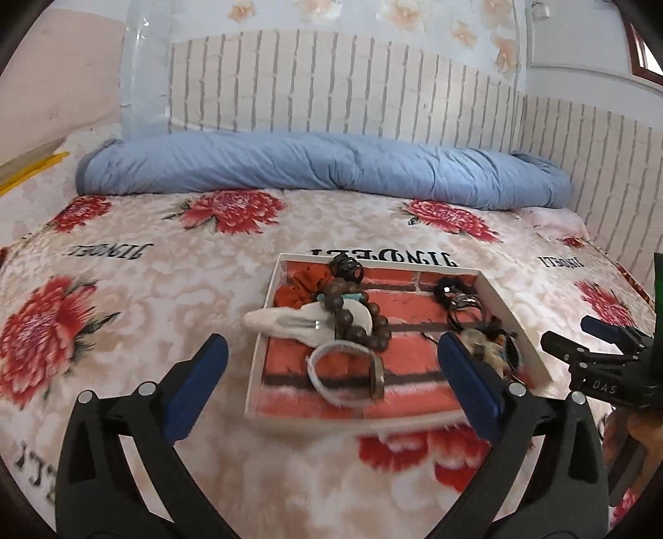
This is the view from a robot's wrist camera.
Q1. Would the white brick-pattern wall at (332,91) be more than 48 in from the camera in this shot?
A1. Nope.

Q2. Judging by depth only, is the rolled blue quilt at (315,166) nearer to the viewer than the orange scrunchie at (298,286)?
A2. Nope.

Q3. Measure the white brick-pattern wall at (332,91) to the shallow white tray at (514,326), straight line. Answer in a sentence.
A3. The distance separating the white brick-pattern wall at (332,91) and the shallow white tray at (514,326) is roughly 106.0 cm.

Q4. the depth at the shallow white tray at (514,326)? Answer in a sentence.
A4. Looking through the camera, the shallow white tray at (514,326) is about 28.3 cm away.

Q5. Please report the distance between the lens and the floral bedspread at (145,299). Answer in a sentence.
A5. In camera coordinates, the floral bedspread at (145,299) has a depth of 28.4 cm.

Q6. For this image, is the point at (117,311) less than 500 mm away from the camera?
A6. Yep.

